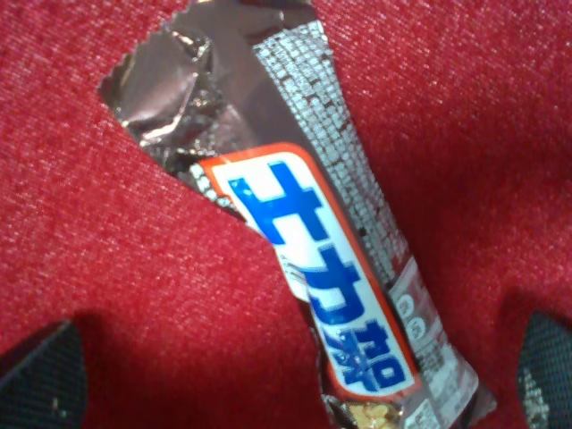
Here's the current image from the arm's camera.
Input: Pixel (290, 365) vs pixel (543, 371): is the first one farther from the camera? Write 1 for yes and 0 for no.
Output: 1
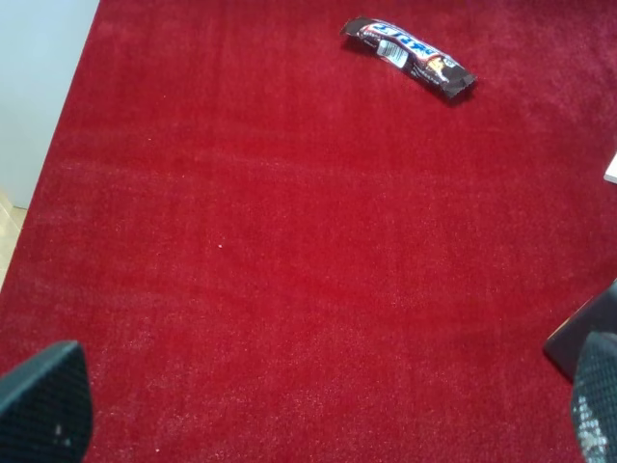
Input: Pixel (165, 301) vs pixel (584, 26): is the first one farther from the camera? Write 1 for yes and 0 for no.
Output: 0
